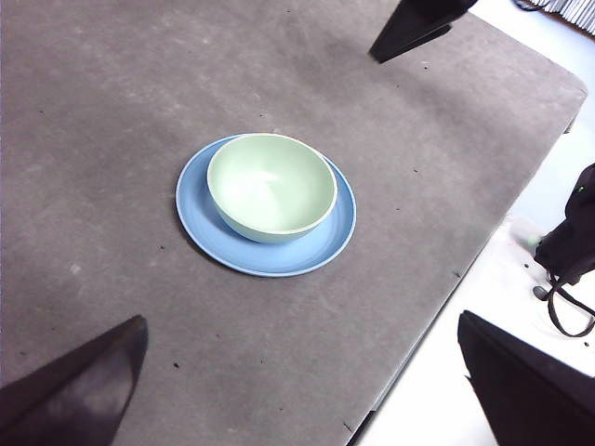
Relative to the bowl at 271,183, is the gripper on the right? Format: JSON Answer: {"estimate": true}
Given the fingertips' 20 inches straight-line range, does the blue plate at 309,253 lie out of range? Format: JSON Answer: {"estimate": false}
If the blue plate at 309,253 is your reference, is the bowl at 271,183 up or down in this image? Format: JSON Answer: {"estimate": "up"}
